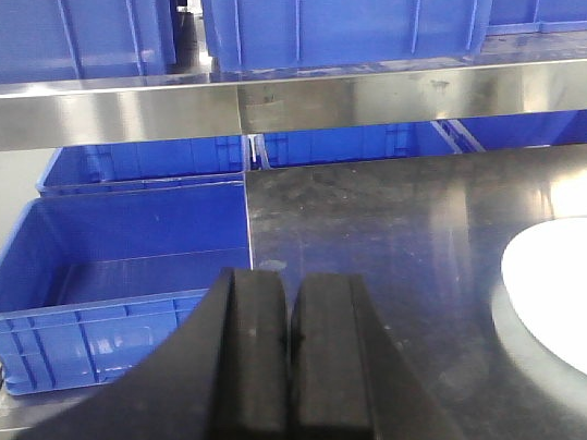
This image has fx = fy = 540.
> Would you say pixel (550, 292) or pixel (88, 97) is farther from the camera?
Pixel (88, 97)
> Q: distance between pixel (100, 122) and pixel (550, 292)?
~44.0 cm
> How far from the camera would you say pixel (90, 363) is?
~85.1 cm
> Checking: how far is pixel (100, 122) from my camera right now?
~54.0 cm
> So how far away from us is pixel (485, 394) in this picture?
~34.8 cm
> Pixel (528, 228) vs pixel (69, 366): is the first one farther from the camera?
No
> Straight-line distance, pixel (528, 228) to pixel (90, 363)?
~67.6 cm
